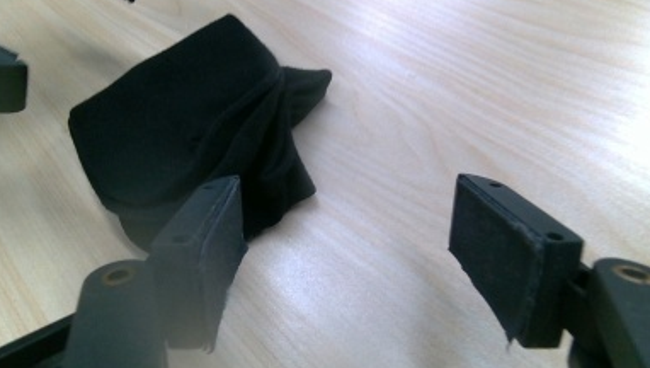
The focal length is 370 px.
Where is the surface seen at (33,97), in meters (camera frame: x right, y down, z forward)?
(-0.145, -0.043, 0.177)

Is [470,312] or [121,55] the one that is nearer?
[470,312]

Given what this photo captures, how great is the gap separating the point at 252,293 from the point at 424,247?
6.0cm

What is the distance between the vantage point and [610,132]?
0.507 feet

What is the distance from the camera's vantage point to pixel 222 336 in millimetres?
113

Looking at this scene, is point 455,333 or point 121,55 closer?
point 455,333

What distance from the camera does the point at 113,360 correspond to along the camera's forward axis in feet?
0.150

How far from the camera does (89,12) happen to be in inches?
8.63

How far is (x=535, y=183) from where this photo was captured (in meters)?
0.141

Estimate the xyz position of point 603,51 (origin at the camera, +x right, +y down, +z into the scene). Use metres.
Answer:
(0.136, -0.065, 0.183)

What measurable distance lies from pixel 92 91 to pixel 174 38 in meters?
0.052

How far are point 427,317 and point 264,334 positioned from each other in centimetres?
5.0

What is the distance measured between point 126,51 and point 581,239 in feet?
0.710

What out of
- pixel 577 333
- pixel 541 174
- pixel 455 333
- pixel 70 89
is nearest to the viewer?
pixel 577 333

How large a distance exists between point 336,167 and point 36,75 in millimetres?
168

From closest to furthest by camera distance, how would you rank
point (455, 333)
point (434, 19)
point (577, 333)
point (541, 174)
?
point (577, 333)
point (455, 333)
point (541, 174)
point (434, 19)

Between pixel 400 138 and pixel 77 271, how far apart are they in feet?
0.430

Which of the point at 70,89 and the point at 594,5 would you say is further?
the point at 594,5

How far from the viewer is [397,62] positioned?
183 mm

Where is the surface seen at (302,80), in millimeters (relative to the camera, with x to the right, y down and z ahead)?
(-10, -44, 157)

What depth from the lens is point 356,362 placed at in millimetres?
108

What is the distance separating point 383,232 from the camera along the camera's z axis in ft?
0.431

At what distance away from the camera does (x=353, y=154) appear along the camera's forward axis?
152 millimetres
